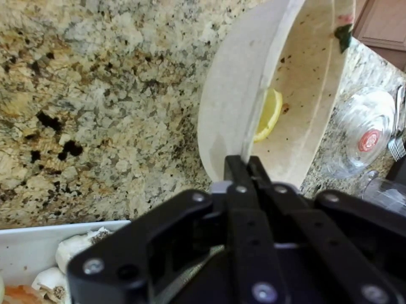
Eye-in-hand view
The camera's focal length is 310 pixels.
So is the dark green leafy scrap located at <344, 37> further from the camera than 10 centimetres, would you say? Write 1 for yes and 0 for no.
1
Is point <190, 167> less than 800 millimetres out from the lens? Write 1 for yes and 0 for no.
1
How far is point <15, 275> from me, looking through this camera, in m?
Estimated at 0.340 metres.
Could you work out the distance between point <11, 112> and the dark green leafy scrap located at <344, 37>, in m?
My estimate is 0.311 metres.
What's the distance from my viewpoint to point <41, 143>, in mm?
330 millimetres.
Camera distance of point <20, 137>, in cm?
Looks like 31.6 centimetres.
